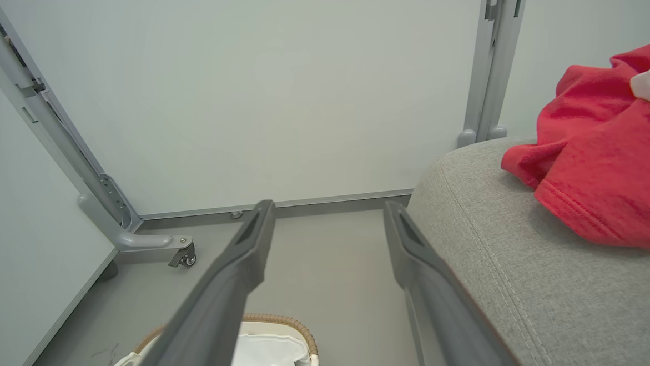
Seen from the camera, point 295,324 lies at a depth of 40.2 centimetres.
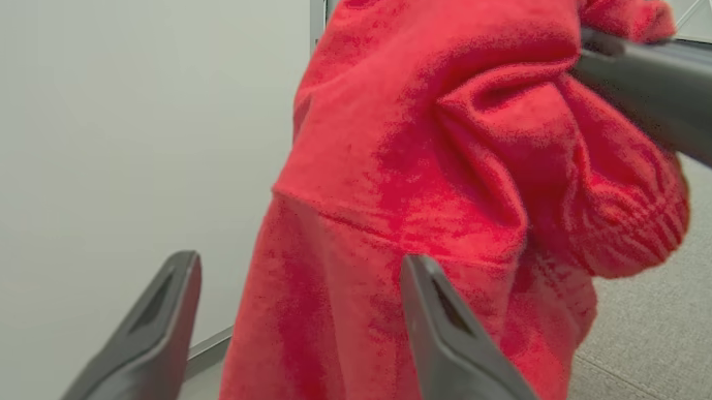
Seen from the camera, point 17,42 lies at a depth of 45.5 centimetres.
